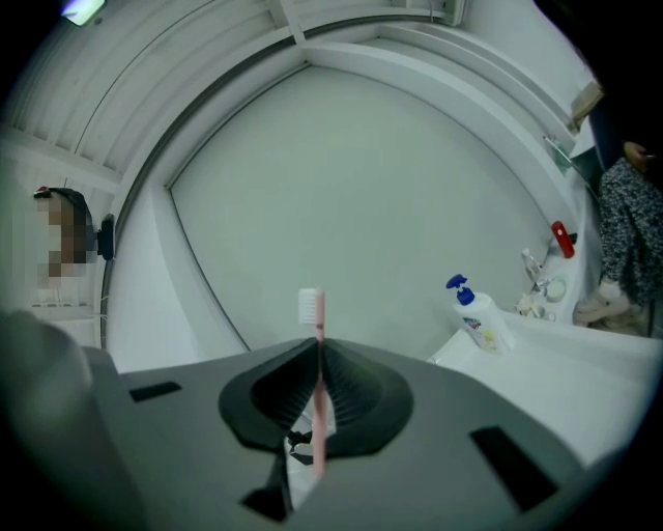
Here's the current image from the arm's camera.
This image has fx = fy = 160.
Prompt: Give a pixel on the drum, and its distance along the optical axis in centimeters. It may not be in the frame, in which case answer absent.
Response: absent

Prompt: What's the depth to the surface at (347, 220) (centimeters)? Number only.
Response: 57.4

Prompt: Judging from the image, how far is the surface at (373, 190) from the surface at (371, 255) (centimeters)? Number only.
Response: 26.0

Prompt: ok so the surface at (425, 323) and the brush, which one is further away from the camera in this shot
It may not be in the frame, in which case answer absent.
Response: surface at (425, 323)

